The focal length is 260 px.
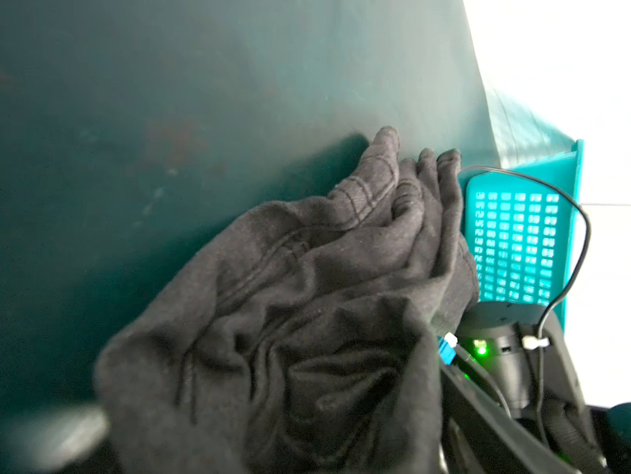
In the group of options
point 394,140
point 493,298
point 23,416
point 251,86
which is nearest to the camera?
point 23,416

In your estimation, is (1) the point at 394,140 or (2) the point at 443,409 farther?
(1) the point at 394,140

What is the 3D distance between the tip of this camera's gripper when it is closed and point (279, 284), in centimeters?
3.6

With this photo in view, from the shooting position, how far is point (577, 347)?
532 millimetres

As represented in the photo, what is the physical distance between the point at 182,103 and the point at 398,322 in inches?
3.75

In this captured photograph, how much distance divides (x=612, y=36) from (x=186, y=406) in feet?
1.668

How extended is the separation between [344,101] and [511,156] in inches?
20.11

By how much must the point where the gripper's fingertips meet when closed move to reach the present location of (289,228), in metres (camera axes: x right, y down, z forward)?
(-0.014, -0.052, 0.009)

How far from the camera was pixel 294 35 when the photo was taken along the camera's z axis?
0.358 feet

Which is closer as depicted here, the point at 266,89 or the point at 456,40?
the point at 266,89

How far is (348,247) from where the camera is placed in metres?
0.105

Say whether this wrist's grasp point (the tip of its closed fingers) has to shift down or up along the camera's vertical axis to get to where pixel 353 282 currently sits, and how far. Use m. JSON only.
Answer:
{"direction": "up", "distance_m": 0.032}

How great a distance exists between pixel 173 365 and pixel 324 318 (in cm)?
4.7

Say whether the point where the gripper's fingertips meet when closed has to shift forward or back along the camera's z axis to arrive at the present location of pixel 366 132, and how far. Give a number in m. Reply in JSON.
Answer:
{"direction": "forward", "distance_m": 0.058}

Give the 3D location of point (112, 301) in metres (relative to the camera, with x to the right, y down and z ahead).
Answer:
(-0.056, 0.017, 0.075)

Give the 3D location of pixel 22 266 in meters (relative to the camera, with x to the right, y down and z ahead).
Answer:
(-0.067, 0.006, 0.063)

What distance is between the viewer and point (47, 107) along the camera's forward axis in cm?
6.2

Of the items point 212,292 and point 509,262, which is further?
point 509,262

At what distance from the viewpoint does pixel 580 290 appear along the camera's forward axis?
1.796ft

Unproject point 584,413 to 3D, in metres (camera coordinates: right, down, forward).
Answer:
(0.166, 0.102, 0.159)

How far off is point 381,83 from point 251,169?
112 millimetres

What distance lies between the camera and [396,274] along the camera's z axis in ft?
0.362

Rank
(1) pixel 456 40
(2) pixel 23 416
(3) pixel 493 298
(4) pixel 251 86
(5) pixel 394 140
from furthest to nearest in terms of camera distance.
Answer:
1. (3) pixel 493 298
2. (1) pixel 456 40
3. (5) pixel 394 140
4. (4) pixel 251 86
5. (2) pixel 23 416

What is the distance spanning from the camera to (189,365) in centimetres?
7.7

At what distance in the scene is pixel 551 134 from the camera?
42.4cm

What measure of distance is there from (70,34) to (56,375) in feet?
0.252

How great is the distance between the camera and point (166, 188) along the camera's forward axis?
0.265ft
